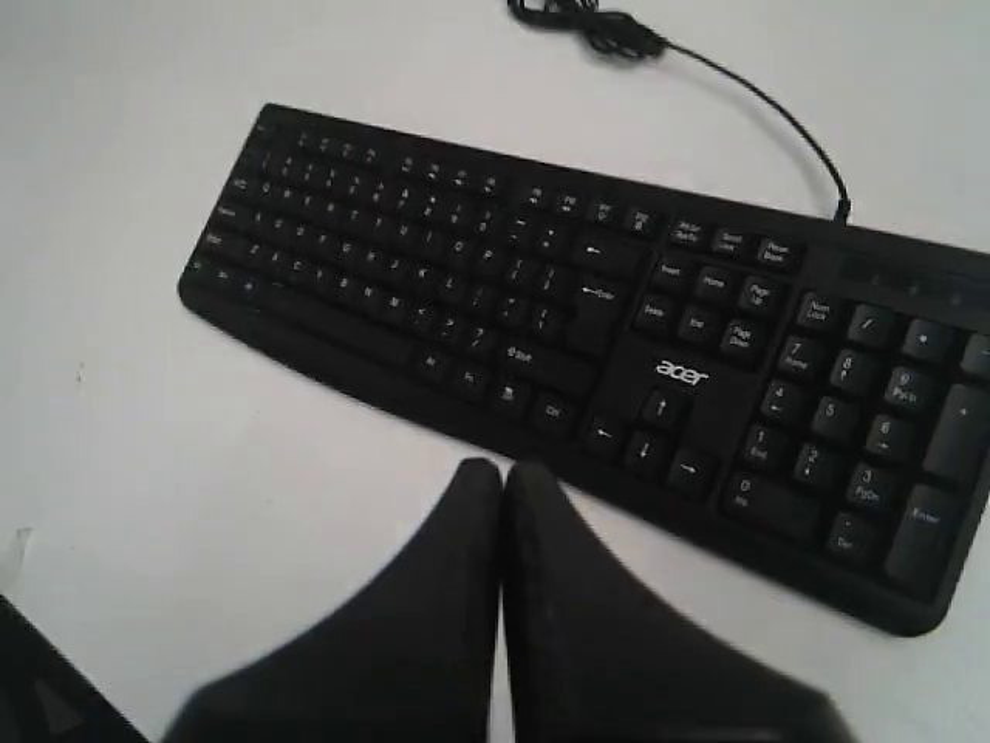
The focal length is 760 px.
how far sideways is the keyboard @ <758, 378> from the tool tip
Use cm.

right 10.5

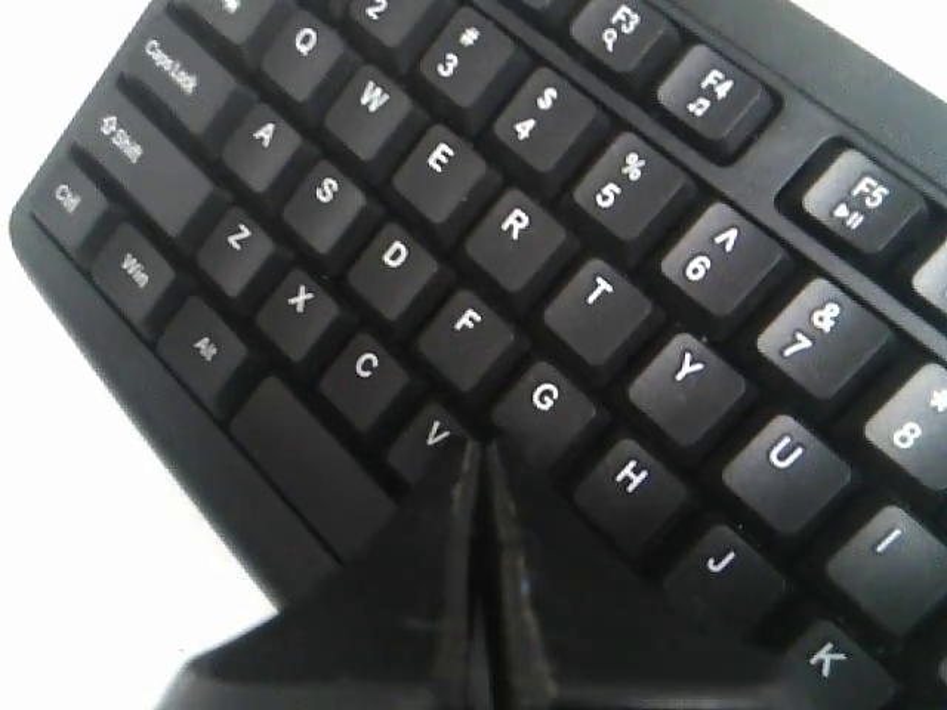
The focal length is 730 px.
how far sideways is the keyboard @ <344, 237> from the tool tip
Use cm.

left 2.6

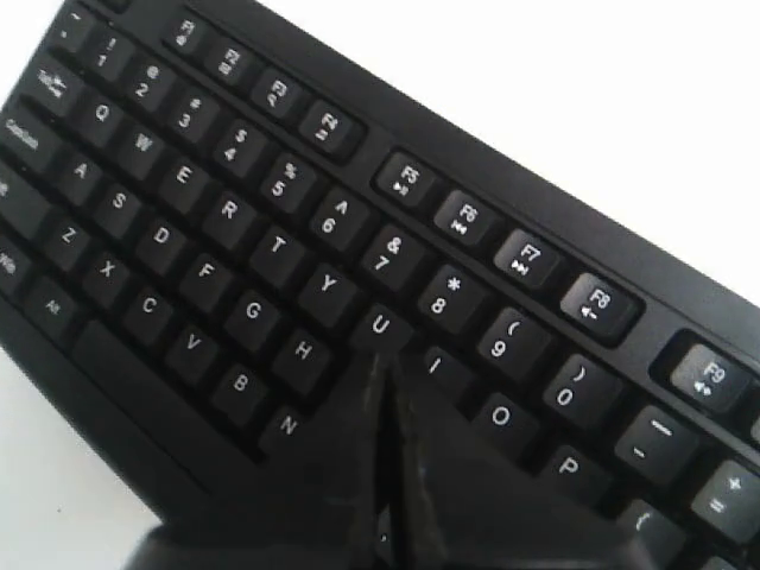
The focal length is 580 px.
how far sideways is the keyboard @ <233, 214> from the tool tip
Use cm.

left 4.4

